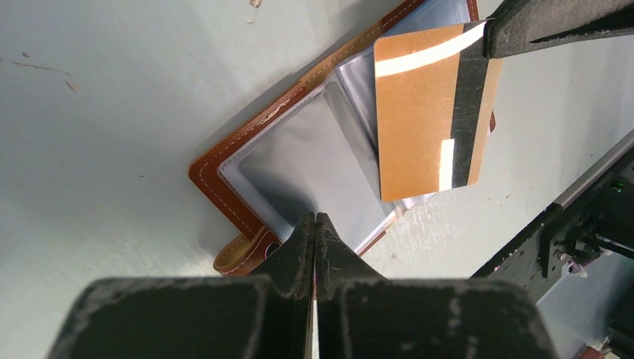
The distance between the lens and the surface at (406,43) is 12.3 cm.
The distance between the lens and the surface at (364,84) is 13.8 cm.
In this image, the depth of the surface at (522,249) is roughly 29.8 cm.
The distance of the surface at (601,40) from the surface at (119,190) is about 33.1 cm.
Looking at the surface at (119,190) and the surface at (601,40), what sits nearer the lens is the surface at (119,190).
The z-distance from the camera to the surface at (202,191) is 12.4 cm.
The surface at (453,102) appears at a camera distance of 14.0 cm.
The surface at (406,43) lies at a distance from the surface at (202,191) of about 9.7 cm.
